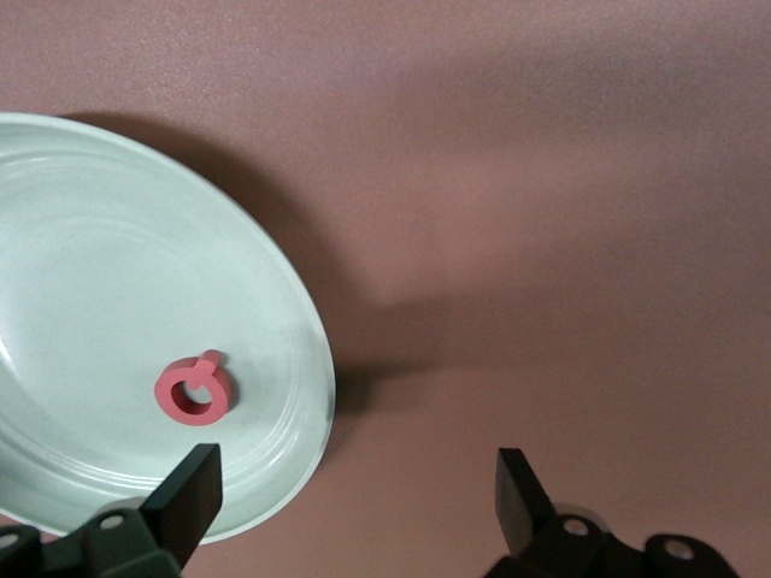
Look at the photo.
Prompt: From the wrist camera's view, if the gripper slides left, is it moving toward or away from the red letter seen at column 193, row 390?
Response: Toward

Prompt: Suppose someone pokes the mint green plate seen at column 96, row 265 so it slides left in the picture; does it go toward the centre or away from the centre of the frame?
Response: Away from the centre

